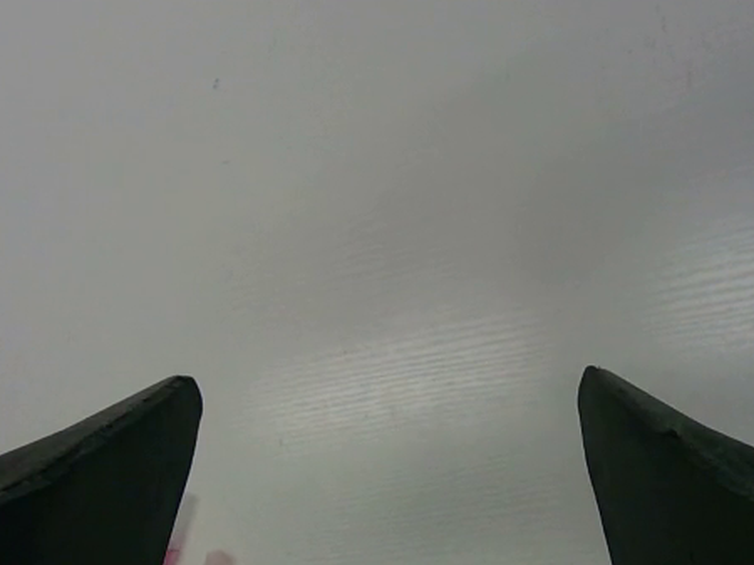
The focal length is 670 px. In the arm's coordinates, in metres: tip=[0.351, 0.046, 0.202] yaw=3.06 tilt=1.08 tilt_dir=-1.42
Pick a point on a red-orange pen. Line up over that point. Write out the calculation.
Red-orange pen: at (218, 564)
Going straight down, the gripper lands at: (547, 396)
Offset right in the image ≈ -0.188 m
Offset up in the image ≈ -0.091 m
Image right, in the arm's axes = (cos(yaw), sin(yaw)) = (cos(3.06), sin(3.06)) = (-0.997, 0.082)
Image up, in the arm's axes = (-sin(yaw), cos(yaw)) = (-0.082, -0.997)
Move = offset right * image right + offset up * image up = -0.188 * (-0.997, 0.082) + (-0.091) * (-0.082, -0.997) = (0.195, 0.075) m
New position = tip + move = (0.351, 0.046) + (0.195, 0.075) = (0.546, 0.121) m
Distance to move = sqrt(0.195^2 + 0.075^2) = 0.209 m
Already lined up (within 0.02 m)? 0.209 >= 0.02, so no
